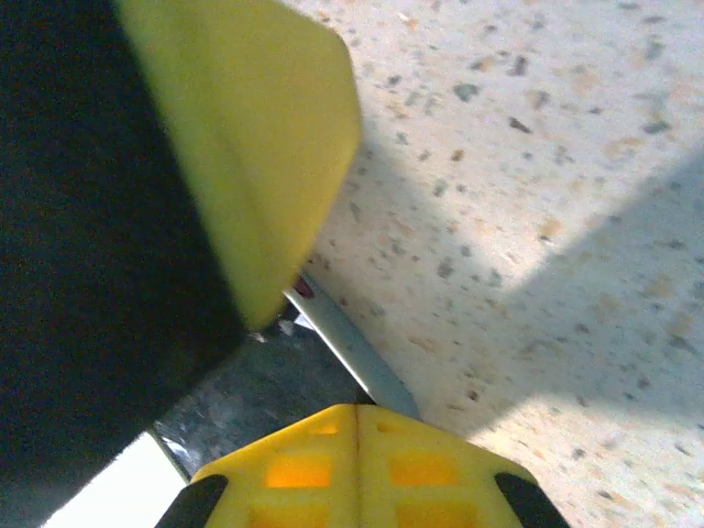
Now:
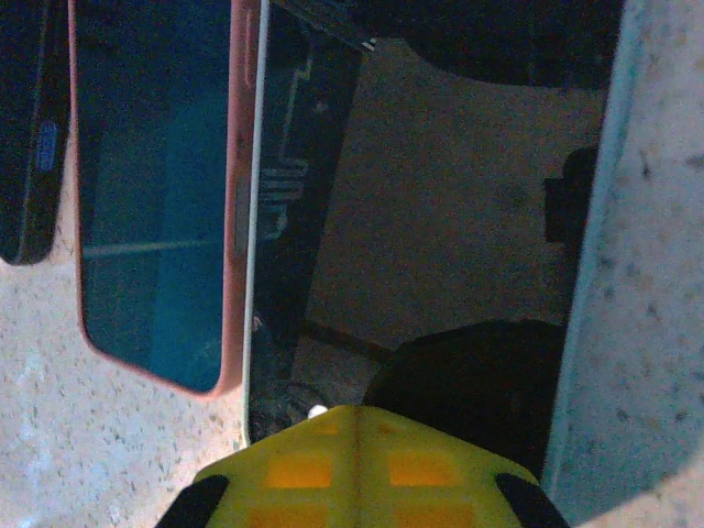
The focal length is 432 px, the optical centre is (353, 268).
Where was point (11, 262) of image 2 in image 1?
out of view
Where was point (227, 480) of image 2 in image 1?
on the gripper
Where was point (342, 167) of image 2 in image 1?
out of view
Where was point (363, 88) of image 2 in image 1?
out of view
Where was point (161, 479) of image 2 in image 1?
out of view
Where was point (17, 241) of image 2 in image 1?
out of view
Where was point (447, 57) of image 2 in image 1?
out of view
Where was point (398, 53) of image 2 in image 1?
out of view
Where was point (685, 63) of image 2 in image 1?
out of view
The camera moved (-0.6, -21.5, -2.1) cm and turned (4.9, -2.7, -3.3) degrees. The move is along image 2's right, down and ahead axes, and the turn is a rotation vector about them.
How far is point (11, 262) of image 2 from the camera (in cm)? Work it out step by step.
In image 1: out of view, so can't triangulate
Depth by eye ~ 17.0 cm
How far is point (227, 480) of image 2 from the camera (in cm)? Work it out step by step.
In image 1: it moves with the camera, so can't triangulate
Depth by eye ~ 6.2 cm
